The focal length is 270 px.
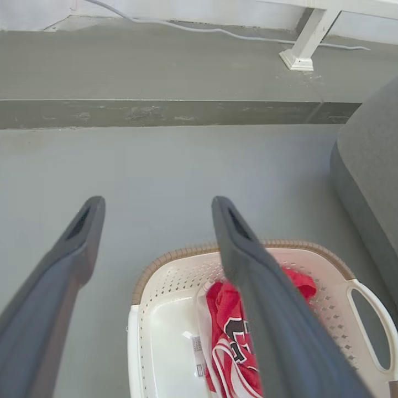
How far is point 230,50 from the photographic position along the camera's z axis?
0.711 metres

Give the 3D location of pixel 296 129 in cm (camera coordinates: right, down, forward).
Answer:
(23.7, -17.4, 71.6)

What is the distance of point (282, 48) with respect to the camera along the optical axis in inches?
30.68

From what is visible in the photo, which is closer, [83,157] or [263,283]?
[263,283]

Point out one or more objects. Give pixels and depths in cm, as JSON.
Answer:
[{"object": "white furniture leg", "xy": [304, 44], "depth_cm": 69.8}, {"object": "basket", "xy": [166, 325], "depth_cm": 40.5}, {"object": "raised concrete step", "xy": [84, 112], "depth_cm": 50.8}]

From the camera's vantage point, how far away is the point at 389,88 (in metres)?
0.468

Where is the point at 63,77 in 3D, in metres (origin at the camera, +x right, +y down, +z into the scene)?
(-0.274, -0.250, 0.502)

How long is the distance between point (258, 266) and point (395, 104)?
495mm

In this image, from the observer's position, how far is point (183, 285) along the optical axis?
0.413 m

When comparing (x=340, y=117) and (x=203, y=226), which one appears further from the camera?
(x=340, y=117)

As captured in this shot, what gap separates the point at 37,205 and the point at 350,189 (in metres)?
0.562

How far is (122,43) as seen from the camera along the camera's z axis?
614 millimetres

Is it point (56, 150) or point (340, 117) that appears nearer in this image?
point (56, 150)

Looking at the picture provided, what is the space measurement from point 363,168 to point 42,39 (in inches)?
27.85

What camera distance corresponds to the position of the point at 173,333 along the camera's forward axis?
0.403 metres

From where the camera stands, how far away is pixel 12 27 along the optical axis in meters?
0.541

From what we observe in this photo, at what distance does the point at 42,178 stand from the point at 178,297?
12.56 inches

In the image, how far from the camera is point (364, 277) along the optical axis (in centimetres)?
54.3
